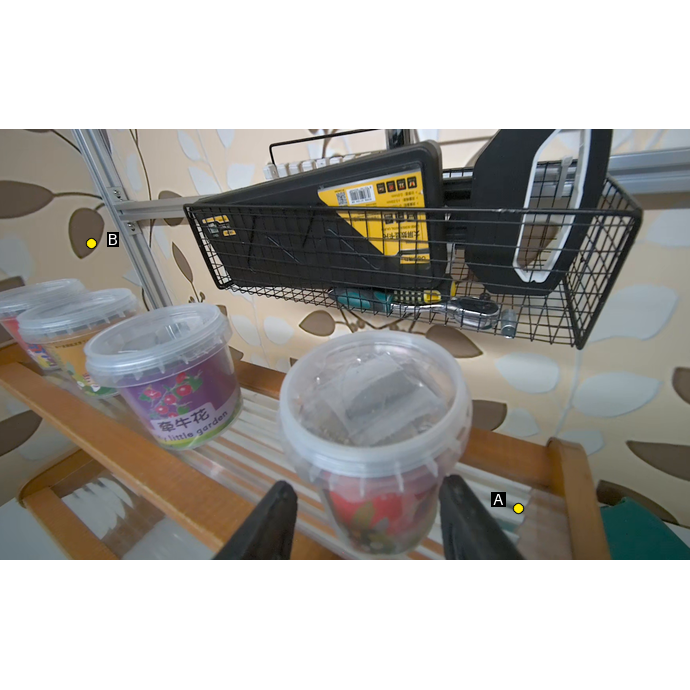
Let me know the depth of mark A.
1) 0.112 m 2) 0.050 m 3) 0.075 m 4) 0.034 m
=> 1) 0.112 m
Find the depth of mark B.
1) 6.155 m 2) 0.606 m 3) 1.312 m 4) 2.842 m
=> 2) 0.606 m
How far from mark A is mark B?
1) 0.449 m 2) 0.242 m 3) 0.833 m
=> 3) 0.833 m
